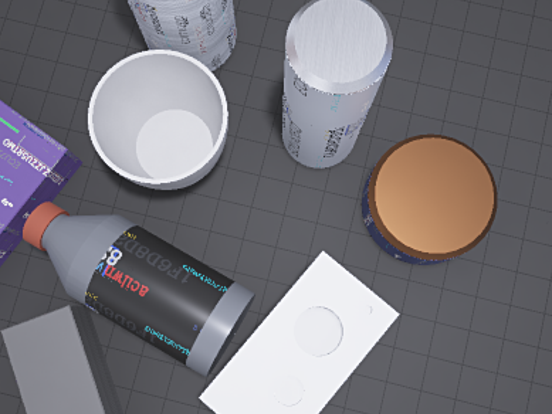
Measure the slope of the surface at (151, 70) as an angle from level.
82°
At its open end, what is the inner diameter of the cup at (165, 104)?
81 millimeters
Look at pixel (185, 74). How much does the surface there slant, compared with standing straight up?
9°
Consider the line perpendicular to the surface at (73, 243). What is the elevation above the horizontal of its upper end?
59°
